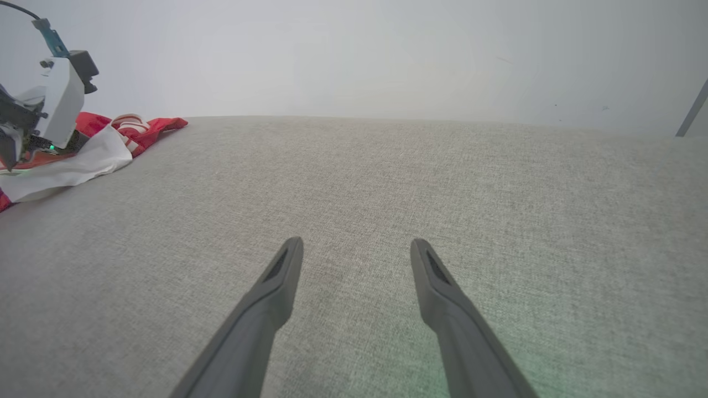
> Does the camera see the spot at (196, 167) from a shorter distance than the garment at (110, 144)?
Yes
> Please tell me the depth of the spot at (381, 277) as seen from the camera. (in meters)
About 0.131 m
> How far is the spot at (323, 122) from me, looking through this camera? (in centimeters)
About 31.0 cm
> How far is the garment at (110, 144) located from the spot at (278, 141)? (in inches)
About 8.2 in
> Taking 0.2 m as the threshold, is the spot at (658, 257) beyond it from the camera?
No
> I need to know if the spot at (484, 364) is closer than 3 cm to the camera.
No
